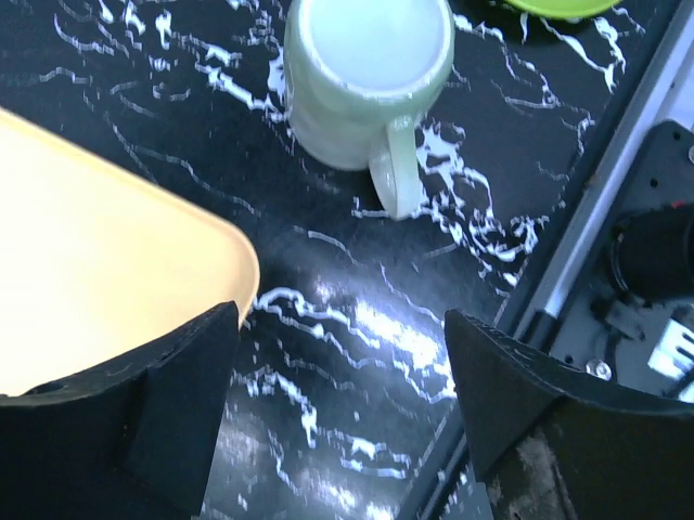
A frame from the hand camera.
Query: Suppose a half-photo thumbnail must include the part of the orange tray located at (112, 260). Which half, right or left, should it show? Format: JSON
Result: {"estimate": "left"}
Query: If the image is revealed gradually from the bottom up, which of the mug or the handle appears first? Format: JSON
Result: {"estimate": "the handle"}
